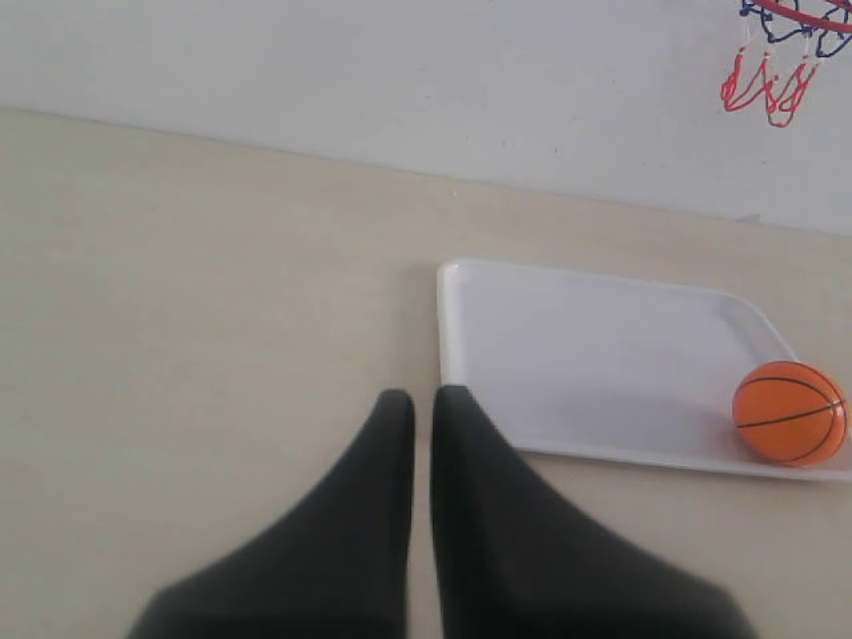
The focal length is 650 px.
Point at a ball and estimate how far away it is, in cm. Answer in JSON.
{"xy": [788, 414], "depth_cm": 38.1}
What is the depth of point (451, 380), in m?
0.41
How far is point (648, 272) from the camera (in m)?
0.57
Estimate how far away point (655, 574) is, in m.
0.06
